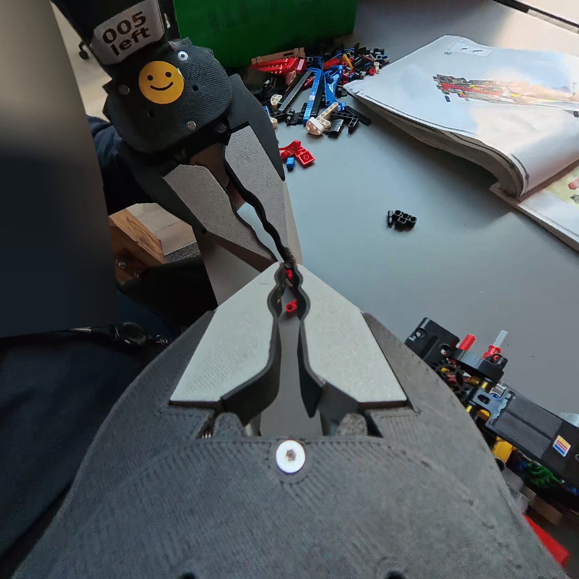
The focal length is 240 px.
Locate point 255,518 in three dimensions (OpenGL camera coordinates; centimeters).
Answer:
(-0.6, -3.9, -4.2)

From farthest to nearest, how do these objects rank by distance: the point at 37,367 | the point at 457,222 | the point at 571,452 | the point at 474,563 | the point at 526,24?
the point at 526,24 > the point at 457,222 > the point at 37,367 > the point at 571,452 > the point at 474,563

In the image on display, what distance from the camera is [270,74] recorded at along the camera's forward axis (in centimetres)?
38.0

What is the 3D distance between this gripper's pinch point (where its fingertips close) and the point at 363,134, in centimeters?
25.8

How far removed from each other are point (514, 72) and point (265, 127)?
355 millimetres

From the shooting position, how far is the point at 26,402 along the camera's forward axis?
16.3 cm

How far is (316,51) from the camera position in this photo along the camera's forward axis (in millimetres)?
398

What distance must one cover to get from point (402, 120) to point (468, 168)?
3.75 inches

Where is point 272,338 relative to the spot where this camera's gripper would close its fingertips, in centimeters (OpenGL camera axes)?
(-0.6, -3.1, 6.8)

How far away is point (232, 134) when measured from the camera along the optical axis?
151mm

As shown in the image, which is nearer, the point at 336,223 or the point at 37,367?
the point at 37,367

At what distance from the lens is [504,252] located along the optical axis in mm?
219

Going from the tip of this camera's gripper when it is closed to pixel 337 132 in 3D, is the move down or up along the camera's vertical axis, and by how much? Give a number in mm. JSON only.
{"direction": "up", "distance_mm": 186}

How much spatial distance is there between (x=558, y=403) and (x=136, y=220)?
1261 millimetres

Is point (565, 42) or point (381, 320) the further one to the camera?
point (565, 42)

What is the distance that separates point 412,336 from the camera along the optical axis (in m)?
0.157

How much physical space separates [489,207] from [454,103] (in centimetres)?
13.0

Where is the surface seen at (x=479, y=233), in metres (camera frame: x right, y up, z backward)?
(0.180, 0.053, -0.230)

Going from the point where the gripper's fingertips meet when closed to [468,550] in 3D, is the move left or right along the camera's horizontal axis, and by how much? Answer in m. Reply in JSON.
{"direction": "right", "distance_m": 0.029}

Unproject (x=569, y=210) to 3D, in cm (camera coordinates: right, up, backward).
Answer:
(25.6, 7.2, -22.2)

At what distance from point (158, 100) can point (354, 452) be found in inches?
7.66

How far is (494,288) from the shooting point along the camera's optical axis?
0.207 m

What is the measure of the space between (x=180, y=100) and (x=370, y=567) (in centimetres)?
20.4

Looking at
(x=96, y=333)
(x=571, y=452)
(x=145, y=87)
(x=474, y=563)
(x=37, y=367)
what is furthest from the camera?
(x=96, y=333)

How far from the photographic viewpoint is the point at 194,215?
0.487 ft

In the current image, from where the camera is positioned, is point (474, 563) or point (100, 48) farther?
point (100, 48)

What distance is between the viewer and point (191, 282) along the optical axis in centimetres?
37.3
